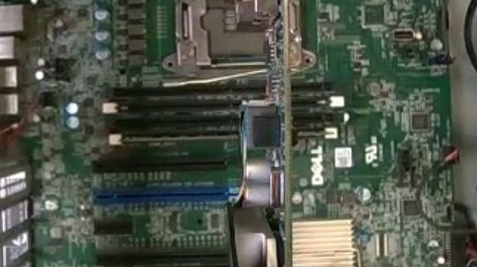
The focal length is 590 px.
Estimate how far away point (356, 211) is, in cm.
39.3
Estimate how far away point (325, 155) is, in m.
0.39
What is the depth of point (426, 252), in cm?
39.2
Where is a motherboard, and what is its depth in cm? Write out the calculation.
Location: (145, 59)
Endpoints: (29, 117), (448, 105)
Size in pixels = sqrt((448 - 29)^2 + (117 - 105)^2) = 419 px
Actual size ≈ 28.0 cm
Distance from the camera = focal length * actual size / size in pixels = 590 * 28.0 / 419 = 39.4 cm
